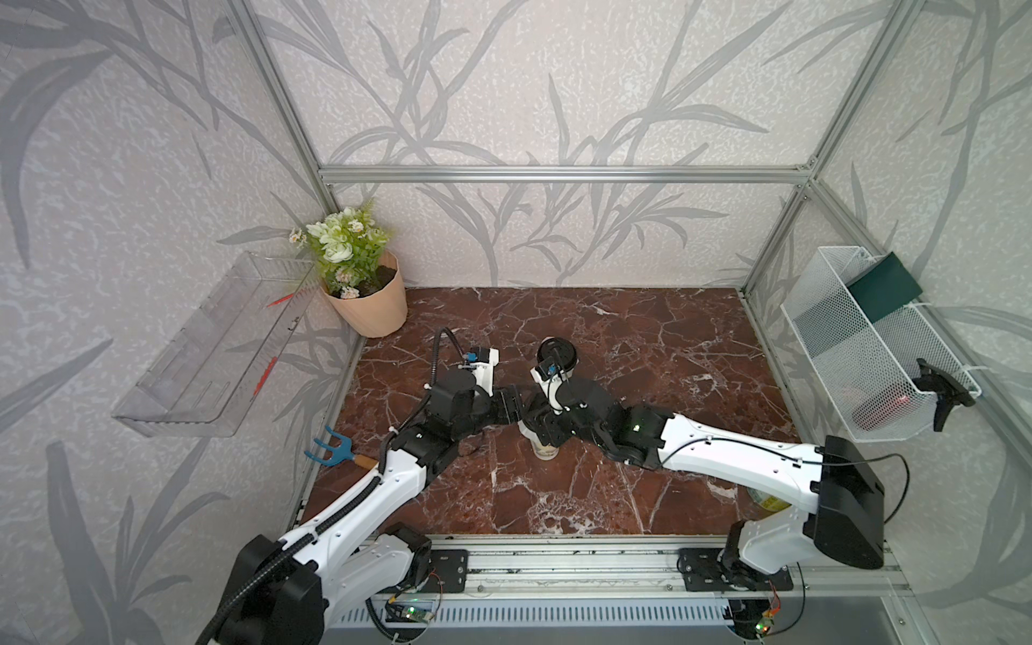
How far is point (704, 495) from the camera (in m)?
0.85
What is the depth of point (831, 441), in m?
0.45
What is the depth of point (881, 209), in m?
0.79
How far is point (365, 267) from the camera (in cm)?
99.7
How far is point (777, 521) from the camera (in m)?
0.56
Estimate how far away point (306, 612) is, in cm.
39.6
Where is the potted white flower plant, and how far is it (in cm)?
(363, 278), 104.2 cm
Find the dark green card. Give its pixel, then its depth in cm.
(885, 287), 73.9 cm
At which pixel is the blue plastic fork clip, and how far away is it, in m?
(342, 453), 0.902 m
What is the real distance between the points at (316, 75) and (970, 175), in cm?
119.3
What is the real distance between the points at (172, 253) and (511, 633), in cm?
83.9
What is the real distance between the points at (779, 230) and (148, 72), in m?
1.32
